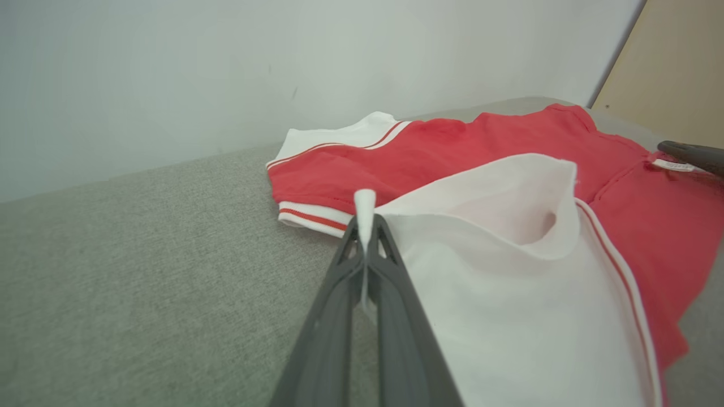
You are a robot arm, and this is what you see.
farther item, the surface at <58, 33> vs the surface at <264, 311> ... The surface at <58, 33>.
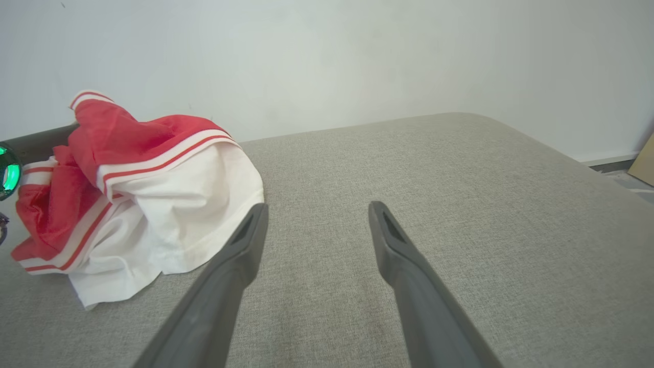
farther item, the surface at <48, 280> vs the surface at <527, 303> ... The surface at <48, 280>.
